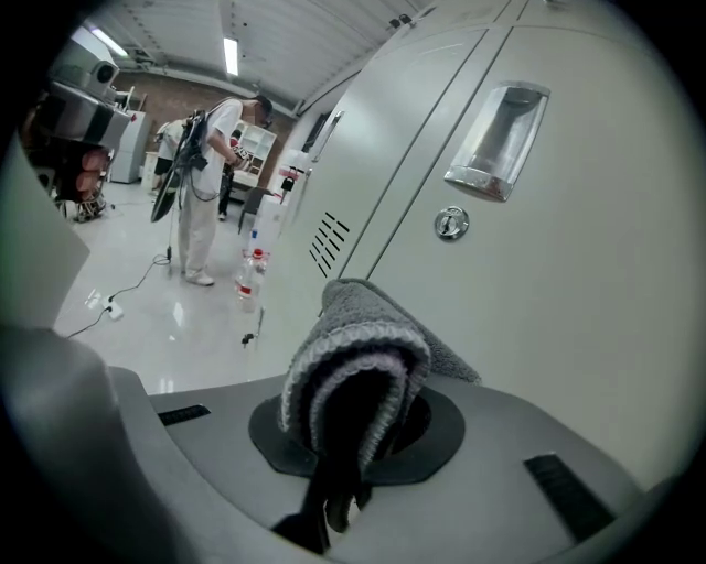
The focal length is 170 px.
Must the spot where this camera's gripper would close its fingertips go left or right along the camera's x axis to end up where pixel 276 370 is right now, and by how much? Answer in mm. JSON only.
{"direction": "left", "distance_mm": 155}

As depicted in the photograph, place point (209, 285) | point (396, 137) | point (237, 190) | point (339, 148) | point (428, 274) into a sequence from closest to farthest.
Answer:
1. point (428, 274)
2. point (396, 137)
3. point (339, 148)
4. point (209, 285)
5. point (237, 190)

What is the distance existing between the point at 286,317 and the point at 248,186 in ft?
15.906

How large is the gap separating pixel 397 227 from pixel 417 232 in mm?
18

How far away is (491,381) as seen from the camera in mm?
60

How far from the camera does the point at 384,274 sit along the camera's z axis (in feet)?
0.393

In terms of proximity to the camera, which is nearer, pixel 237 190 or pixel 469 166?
pixel 469 166

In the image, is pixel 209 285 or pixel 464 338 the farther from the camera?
pixel 209 285

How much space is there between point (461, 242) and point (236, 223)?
371.2cm

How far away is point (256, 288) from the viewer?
49.11 inches

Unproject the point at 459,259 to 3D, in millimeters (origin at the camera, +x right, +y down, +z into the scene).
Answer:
(54, -12, 82)

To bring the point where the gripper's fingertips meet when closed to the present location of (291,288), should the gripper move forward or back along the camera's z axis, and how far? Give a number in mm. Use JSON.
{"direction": "forward", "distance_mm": 146}

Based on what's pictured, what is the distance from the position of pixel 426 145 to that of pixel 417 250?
85 millimetres

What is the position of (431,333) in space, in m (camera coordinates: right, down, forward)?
(0.041, 0.030, 0.087)

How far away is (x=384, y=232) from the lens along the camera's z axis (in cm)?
12.4

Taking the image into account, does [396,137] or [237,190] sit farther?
[237,190]

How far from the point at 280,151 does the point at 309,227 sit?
4.671 m

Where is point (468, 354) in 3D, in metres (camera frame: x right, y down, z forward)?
(0.056, 0.038, 0.073)

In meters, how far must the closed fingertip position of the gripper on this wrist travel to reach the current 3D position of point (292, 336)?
0.158

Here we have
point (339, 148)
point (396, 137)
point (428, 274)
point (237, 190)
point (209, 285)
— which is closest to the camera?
point (428, 274)

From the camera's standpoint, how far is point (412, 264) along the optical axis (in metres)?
0.104

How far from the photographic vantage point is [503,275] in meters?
0.064

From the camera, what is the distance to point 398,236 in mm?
114

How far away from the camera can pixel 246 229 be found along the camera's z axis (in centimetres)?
250.4

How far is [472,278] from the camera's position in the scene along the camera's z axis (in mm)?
76

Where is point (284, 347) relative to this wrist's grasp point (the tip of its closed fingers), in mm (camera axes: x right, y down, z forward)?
(-120, 60, 150)

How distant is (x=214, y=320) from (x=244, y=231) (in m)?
2.094
